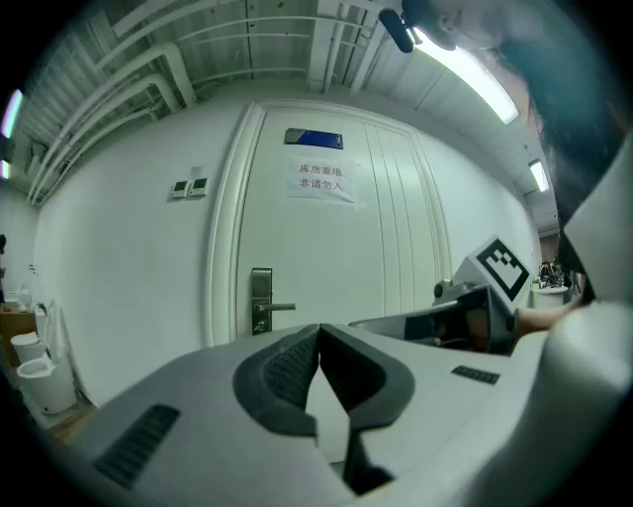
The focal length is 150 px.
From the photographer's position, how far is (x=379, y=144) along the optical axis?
2.358ft

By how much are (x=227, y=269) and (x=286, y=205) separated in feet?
1.067

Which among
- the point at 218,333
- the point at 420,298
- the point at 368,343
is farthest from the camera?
the point at 420,298

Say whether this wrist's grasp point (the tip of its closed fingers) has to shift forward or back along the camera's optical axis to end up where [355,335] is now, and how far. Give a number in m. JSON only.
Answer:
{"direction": "back", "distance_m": 0.025}

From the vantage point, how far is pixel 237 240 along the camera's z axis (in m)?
0.515

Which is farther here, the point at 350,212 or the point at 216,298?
the point at 350,212

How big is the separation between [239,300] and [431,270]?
83.7 cm

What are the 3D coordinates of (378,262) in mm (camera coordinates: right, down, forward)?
(245, 42, 583)

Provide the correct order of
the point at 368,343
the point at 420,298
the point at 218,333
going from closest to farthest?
the point at 368,343, the point at 218,333, the point at 420,298

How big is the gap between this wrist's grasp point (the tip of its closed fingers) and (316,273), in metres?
0.429

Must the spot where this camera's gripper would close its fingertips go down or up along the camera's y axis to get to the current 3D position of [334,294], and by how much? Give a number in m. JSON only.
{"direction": "down", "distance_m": 0.101}

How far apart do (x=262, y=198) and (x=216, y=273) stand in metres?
0.334

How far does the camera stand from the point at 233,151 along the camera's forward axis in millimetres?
553

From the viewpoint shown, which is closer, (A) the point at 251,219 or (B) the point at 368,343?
(B) the point at 368,343

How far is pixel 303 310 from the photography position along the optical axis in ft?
1.668

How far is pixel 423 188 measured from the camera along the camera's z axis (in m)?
0.706

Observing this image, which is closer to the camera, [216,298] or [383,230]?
[216,298]

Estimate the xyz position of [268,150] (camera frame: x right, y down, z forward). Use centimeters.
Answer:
(-23.1, -47.9, 60.2)

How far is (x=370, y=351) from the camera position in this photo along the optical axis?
0.066 m

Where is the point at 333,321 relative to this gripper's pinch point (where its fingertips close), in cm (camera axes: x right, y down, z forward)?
(5.0, 19.8, 40.7)

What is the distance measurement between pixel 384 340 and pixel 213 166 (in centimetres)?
82.7

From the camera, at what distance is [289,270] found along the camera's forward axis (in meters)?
0.526

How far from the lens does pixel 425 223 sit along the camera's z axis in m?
0.661

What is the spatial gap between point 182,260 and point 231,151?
20.43 inches

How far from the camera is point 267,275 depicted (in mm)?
504

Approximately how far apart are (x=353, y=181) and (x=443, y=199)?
59.5 centimetres

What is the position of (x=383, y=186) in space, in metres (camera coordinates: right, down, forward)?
(0.315, -0.318, 0.657)
